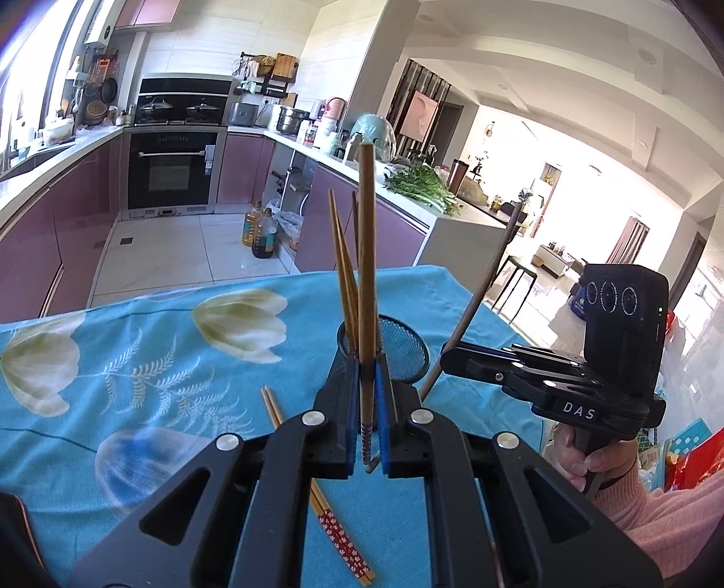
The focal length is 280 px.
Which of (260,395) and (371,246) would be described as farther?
(260,395)

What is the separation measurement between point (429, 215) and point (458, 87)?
4066 millimetres

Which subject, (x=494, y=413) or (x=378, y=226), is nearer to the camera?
(x=494, y=413)

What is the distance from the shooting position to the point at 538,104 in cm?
277.0

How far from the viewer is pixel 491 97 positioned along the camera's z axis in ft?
11.500

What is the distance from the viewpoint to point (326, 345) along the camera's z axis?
1.171 ft

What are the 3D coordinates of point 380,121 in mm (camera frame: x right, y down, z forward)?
(100, -1107, 1565)

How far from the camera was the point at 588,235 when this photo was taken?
13.488ft

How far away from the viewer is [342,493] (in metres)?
0.204

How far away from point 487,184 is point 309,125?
408.7 centimetres

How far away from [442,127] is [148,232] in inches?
169.63

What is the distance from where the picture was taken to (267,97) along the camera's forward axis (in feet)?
7.046

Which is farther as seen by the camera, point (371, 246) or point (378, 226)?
point (378, 226)

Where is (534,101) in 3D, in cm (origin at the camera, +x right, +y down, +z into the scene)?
(244.1, -275.0, 274.5)

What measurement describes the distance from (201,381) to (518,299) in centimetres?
342.9

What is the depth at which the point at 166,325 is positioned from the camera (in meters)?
0.270

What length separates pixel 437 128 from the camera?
3845mm

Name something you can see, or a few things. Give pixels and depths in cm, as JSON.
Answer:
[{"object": "blue floral cloth", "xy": [136, 362], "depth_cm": 21.7}, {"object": "floor", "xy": [226, 243], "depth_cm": 185.9}, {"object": "oven", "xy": [174, 168], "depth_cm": 169.4}]
